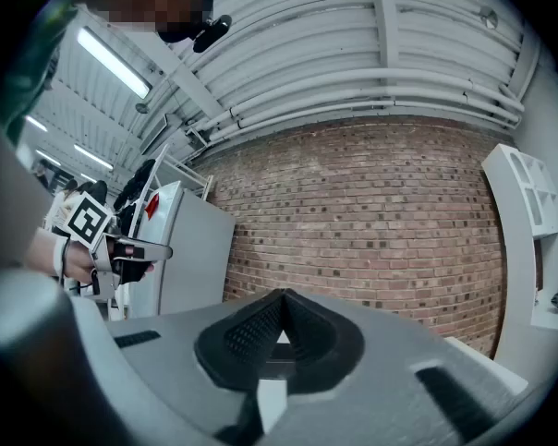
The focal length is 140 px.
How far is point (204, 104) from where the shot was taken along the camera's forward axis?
1.25 meters

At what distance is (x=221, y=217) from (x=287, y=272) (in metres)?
0.62

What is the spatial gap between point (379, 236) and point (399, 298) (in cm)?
38.6

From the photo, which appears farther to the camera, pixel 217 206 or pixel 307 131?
pixel 217 206

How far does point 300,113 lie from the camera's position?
1091 millimetres

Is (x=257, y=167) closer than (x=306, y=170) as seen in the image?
No

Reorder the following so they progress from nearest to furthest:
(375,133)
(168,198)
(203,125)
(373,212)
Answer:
(168,198), (373,212), (375,133), (203,125)

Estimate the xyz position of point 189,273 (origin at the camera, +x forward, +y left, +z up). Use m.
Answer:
(0.740, 0.541, -0.308)

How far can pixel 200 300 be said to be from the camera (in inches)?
30.71

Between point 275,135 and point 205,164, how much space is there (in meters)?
1.15

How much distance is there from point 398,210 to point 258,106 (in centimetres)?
160.8

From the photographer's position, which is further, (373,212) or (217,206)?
(217,206)

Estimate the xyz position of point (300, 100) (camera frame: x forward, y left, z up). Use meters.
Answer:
(1.003, -0.189, 1.113)

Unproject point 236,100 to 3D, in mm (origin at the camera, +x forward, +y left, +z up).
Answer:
(1331, 536, 1497)

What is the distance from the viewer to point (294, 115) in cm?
112.5

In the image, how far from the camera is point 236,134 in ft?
4.63

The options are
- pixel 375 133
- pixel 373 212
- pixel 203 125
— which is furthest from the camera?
pixel 203 125

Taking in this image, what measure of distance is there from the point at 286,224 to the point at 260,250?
28.3 centimetres

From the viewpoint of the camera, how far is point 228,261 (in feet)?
3.70

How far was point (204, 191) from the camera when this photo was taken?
1.42m

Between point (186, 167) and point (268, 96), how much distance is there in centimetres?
107.4

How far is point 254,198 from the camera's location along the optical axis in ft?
3.99

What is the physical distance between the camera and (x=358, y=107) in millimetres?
1021
